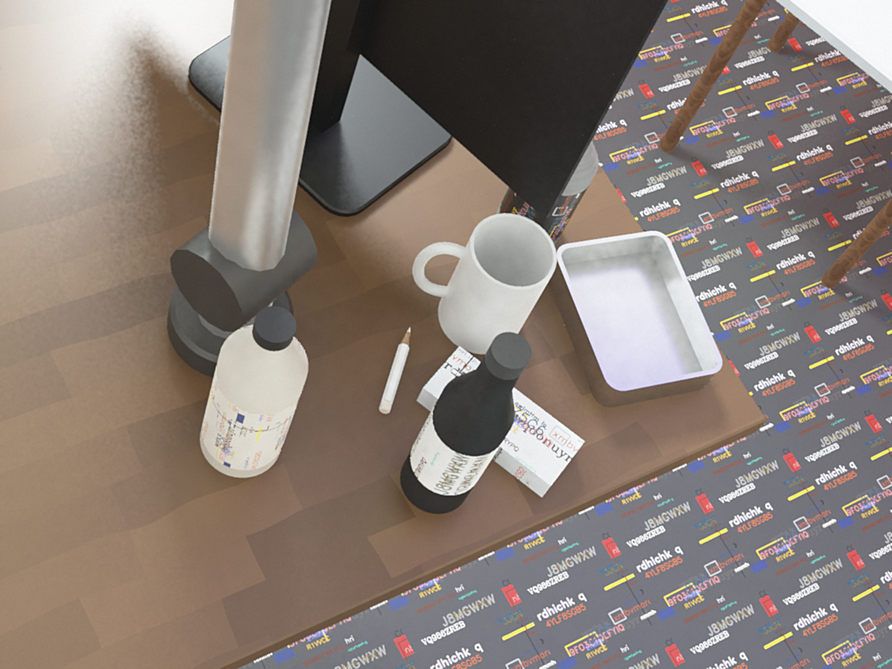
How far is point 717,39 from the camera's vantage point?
286.3 cm

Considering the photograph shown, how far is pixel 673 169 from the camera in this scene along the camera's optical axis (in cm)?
267.2

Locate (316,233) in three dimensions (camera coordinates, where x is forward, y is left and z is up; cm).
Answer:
(133.6, 11.7, 9.1)

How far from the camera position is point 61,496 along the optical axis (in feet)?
3.79

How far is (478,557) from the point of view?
48.95 inches

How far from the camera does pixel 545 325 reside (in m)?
1.35

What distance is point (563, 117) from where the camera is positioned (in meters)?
1.18

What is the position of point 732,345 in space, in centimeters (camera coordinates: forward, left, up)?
(251.1, -48.7, -1.8)

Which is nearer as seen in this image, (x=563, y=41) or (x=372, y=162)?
(x=563, y=41)

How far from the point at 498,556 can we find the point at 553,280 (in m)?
0.93

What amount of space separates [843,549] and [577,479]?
1.23 meters

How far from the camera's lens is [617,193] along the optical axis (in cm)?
144.5

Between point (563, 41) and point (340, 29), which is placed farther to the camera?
point (340, 29)

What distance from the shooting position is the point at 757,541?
2.33 meters

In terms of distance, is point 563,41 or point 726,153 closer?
point 563,41

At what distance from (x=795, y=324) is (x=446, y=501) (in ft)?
4.91

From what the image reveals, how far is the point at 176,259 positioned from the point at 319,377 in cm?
18.0
